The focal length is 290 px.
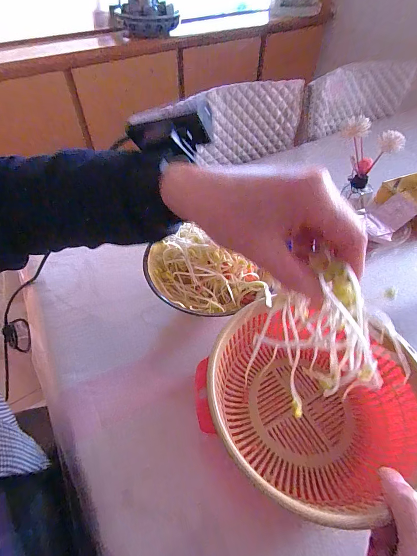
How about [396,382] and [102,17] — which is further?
[102,17]

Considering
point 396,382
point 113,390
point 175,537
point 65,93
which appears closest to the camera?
point 175,537

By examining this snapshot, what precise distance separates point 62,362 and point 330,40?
1.90 m

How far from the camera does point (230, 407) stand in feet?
1.11

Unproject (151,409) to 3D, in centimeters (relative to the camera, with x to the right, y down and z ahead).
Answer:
(-7.0, 15.9, 35.7)

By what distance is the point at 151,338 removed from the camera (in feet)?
1.34

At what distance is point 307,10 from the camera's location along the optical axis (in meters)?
1.37

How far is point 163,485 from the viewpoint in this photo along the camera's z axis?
0.31 meters

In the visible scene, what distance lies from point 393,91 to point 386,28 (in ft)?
2.99

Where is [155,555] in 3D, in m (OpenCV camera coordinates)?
(-0.048, 0.253, 0.271)

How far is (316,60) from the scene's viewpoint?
155.8 cm

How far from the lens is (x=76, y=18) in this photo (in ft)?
3.83

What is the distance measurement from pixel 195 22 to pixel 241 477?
1776mm

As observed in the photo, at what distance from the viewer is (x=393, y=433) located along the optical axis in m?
0.31

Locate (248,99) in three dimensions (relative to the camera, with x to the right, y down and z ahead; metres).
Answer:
(0.101, -0.448, 0.730)

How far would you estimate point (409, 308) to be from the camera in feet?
1.46

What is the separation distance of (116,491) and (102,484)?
0.64 inches

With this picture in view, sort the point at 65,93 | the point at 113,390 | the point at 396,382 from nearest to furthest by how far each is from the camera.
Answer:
the point at 396,382 < the point at 113,390 < the point at 65,93

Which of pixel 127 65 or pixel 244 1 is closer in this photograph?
pixel 127 65

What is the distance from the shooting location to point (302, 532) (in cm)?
28.1

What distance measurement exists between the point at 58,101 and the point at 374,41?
155.8cm

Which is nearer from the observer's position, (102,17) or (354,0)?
(102,17)
